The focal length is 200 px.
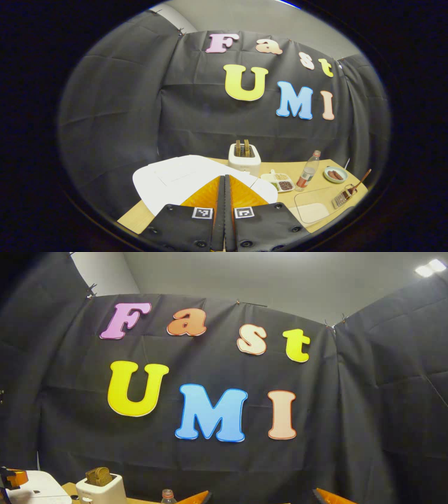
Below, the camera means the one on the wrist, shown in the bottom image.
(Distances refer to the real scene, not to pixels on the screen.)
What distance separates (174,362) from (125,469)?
658 mm

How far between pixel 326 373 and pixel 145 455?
1097 mm

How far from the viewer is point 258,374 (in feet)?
3.277

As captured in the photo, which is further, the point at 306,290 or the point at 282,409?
the point at 306,290

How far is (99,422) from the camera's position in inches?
32.31

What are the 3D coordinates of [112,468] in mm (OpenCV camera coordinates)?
(-587, 462, 748)

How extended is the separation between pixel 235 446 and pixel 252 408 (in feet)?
0.751

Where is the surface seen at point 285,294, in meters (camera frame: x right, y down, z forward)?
(0.738, -1.293, 2.254)

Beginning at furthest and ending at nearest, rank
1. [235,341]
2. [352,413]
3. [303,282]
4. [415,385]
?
[303,282], [235,341], [352,413], [415,385]

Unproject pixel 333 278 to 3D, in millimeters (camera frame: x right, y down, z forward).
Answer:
(1193, -1446, 1760)

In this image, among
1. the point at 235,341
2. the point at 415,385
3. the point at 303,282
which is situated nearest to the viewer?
the point at 415,385

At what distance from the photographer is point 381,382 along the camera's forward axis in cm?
72.7

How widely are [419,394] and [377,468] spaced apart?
0.439 metres

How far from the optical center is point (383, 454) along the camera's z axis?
0.598 meters

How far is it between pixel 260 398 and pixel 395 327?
0.870 m

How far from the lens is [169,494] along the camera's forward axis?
0.399 m

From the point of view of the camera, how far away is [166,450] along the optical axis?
0.817 meters

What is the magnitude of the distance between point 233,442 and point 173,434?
0.949 ft

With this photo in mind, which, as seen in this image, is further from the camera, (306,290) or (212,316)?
(306,290)

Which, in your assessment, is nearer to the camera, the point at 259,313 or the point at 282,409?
the point at 282,409

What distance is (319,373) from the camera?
1.033 m

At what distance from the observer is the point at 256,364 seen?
102.1 centimetres

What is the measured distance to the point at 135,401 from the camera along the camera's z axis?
887mm
